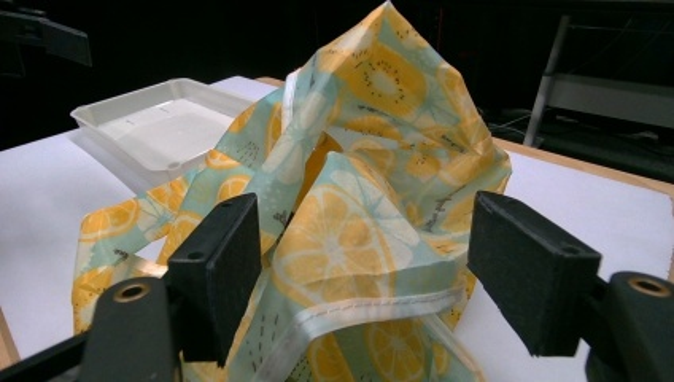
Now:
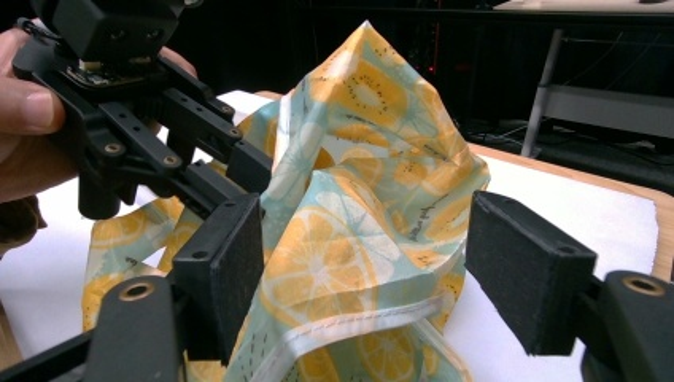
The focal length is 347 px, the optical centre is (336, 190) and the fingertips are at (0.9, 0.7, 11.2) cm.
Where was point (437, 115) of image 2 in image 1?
[460, 101]
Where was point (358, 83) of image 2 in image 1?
[374, 69]
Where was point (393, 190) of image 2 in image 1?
[405, 182]
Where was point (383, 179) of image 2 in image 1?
[395, 171]
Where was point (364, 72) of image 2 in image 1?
[382, 57]
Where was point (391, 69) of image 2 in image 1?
[413, 52]
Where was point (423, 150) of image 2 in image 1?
[439, 141]
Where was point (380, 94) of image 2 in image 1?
[398, 81]
